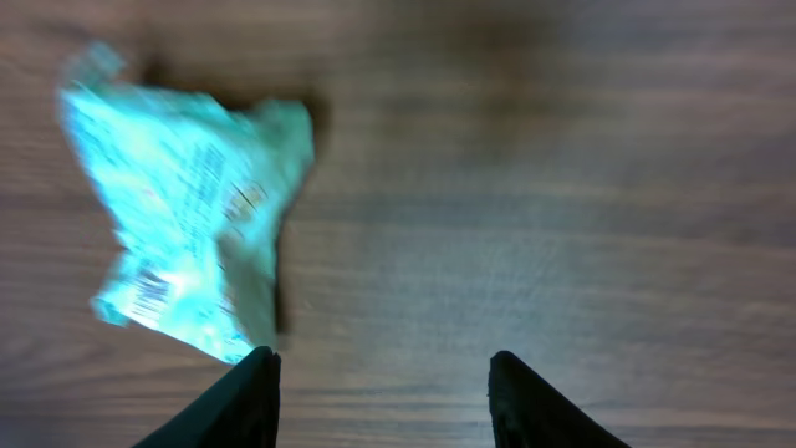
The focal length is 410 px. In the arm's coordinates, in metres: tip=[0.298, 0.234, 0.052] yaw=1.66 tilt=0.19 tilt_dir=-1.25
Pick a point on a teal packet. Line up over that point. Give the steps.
Teal packet: pixel (197, 167)
Spot straight below the gripper: (425, 243)
Offset right in the picture ≈ -0.068 m
Offset up in the picture ≈ 0.033 m
Picture right, in the arm's axes = (cos(yaw), sin(yaw)) = (cos(1.66), sin(1.66)) = (-0.089, 0.996)
Picture up, in the arm's axes = (-sin(yaw), cos(yaw)) = (-0.996, -0.089)
Move = offset right * picture right + offset up * picture up = -0.068 * (-0.089, 0.996) + 0.033 * (-0.996, -0.089) = (-0.027, -0.071) m
Goal = tip + move = (0.298, 0.234) + (-0.027, -0.071) = (0.271, 0.163) m
Length of the move = sqrt((-0.027)^2 + (-0.071)^2) = 0.076 m
Lined up before the move (within 0.02 m)? 0.076 >= 0.02, so no
